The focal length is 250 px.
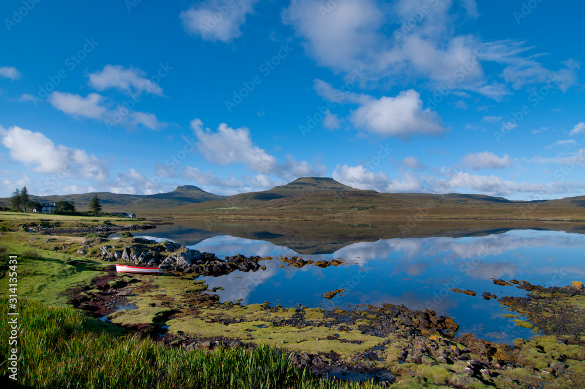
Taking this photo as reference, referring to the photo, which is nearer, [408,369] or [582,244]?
[408,369]

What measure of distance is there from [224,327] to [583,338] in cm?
2052

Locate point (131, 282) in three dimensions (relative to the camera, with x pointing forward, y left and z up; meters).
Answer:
(25.52, 16.09, -8.82)

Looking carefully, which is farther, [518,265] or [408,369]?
[518,265]

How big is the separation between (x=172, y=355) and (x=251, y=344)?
5.99m

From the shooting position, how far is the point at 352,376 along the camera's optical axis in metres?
10.8

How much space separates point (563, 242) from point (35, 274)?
8003cm

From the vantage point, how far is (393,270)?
3078 cm

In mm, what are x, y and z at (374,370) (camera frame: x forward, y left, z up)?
(11281, -3642, -7790)

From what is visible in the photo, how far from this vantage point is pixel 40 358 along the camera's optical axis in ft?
22.6

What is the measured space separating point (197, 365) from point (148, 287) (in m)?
20.4

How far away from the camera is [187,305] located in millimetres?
20125

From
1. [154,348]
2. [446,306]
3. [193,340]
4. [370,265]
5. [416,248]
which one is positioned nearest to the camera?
[154,348]

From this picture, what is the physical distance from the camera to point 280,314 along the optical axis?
18266mm

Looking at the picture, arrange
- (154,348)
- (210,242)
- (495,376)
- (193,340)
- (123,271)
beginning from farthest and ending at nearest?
1. (210,242)
2. (123,271)
3. (193,340)
4. (495,376)
5. (154,348)

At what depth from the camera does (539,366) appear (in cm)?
1142

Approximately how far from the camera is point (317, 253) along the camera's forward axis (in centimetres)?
4372

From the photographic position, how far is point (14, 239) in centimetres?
3628

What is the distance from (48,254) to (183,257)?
42.5ft

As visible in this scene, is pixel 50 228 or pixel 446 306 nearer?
pixel 446 306

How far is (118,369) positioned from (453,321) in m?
18.8

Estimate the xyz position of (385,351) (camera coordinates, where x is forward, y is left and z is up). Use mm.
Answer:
(12945, -4715, -7987)

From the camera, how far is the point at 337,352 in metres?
12.9
